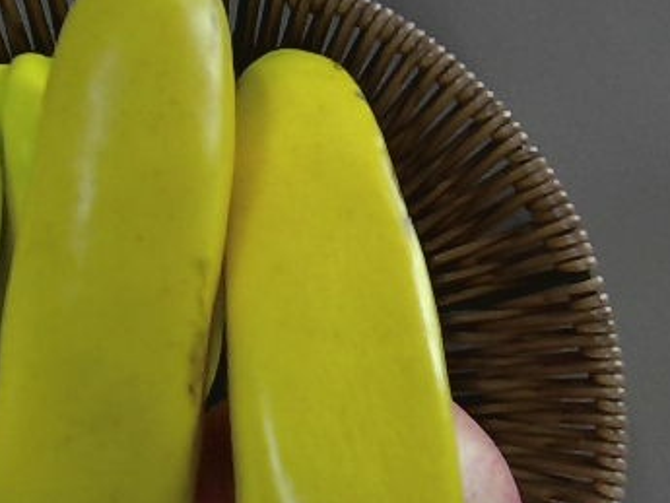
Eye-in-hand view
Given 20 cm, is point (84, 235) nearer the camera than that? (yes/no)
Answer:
yes
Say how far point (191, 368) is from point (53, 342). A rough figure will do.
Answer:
about 2 cm
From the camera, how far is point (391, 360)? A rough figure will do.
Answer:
about 14 cm
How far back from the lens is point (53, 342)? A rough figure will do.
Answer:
about 13 cm
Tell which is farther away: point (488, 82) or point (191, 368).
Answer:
point (488, 82)
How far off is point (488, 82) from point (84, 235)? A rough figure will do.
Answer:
about 16 cm
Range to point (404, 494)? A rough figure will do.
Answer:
about 13 cm
